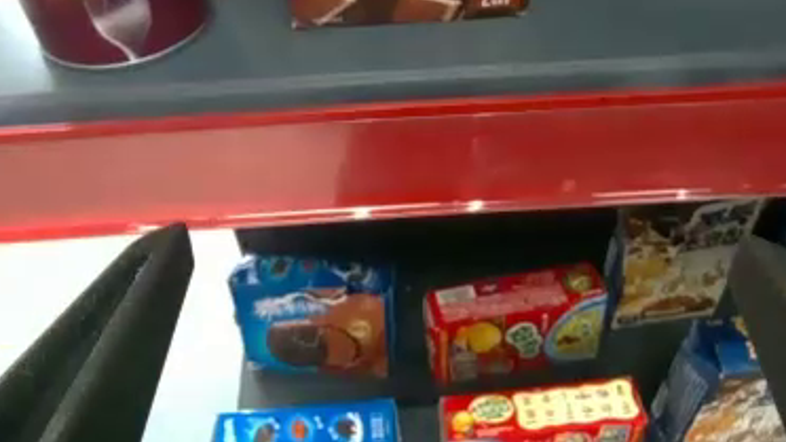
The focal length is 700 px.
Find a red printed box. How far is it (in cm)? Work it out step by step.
Position in the image: (512, 324)
Opposite edges: (427, 340), (604, 307)
Size in pixels = √((604 − 427)² + (340 − 307)²) = 180 px
Actual size ≈ 15.2 cm
Distance from the camera = focal length × actual size ÷ size in pixels = 700 × 15.2 ÷ 180 = 59.1 cm
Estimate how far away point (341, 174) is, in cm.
24.9
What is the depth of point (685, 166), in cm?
24.9
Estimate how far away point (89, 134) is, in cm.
24.0
